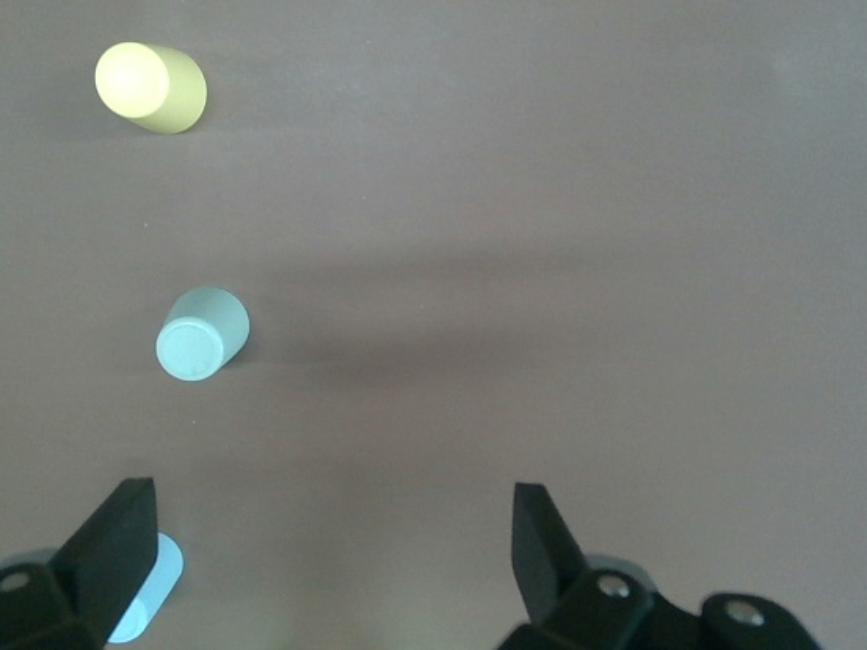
Input: I need to center on the yellow cup. Shift left or right?
Output: Should be left.
Input: How much do I need to move up or down, in my own frame, to center the gripper on the yellow cup?
Output: That's 17.1 cm up, gripper frame.
Input: Depth estimate for the yellow cup, please.
Output: Close to 46.4 cm.
